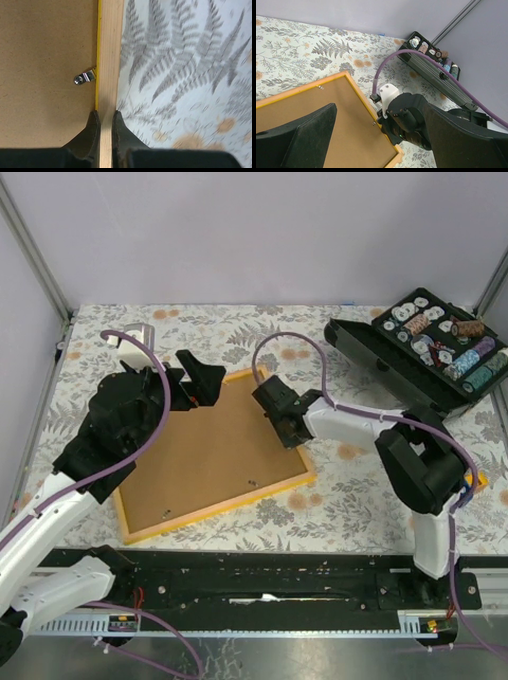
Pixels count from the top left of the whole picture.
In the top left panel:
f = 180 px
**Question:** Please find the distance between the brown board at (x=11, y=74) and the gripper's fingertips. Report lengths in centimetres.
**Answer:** 7.7

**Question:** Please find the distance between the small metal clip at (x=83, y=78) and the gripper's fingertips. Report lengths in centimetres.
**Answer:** 3.6

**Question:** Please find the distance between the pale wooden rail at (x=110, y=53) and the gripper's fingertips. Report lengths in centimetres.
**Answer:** 5.1

